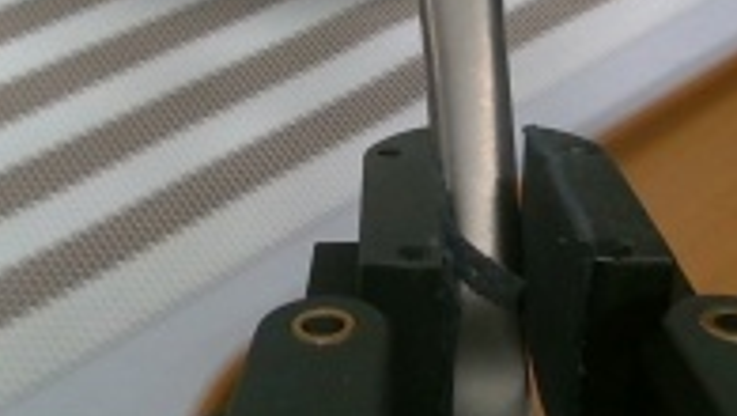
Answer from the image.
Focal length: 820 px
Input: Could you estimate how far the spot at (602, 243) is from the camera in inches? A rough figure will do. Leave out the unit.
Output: 3
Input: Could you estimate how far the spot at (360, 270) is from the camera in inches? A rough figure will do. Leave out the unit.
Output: 3
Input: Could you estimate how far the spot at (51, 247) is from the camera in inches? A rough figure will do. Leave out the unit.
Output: 7
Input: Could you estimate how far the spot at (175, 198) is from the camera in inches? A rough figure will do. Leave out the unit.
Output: 7
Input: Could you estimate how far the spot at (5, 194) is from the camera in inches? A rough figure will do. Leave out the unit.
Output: 7
